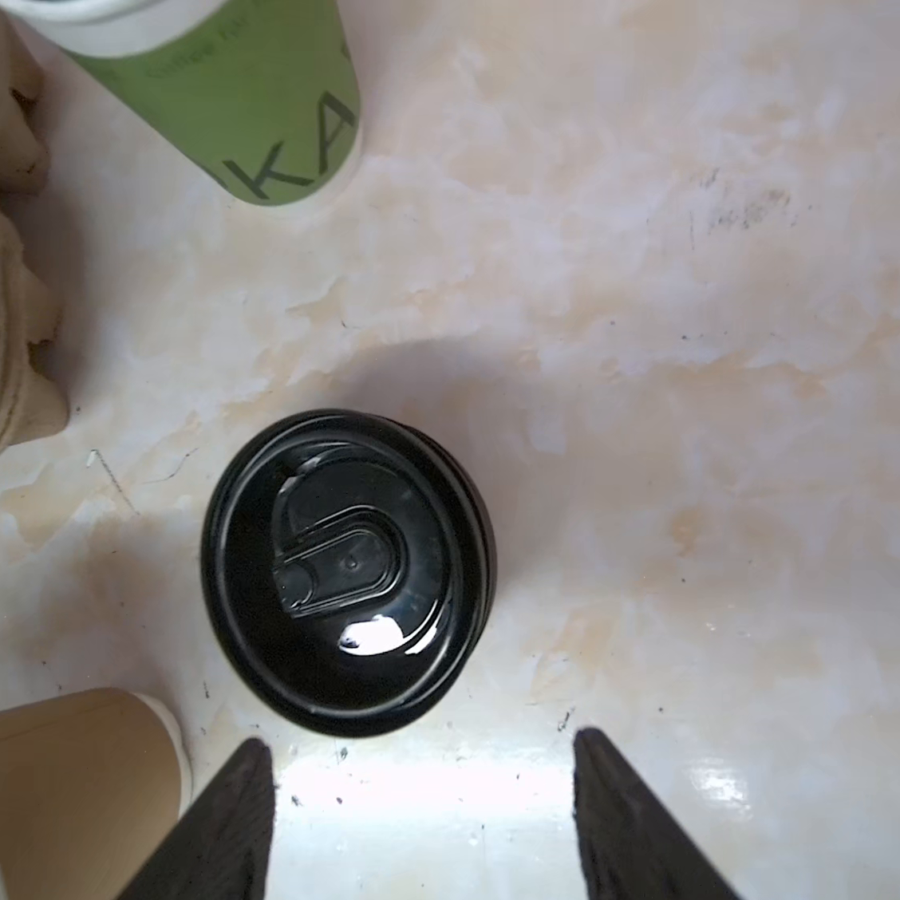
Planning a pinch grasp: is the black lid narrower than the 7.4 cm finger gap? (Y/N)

N.

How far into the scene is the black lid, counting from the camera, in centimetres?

Roughly 18.4 cm.

